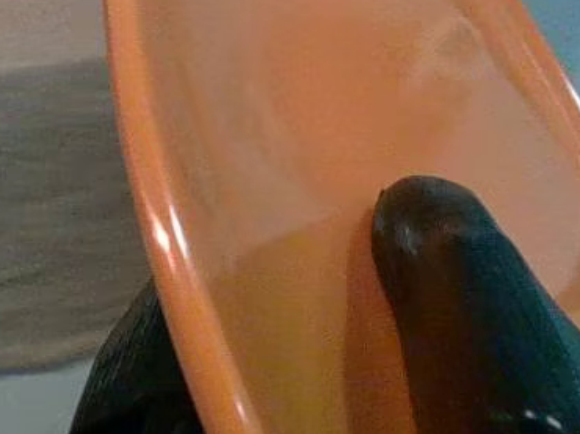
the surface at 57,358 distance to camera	15 inches
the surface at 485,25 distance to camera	8 inches
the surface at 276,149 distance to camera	4 inches
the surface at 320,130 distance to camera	4 inches
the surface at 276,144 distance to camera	4 inches
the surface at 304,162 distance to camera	4 inches
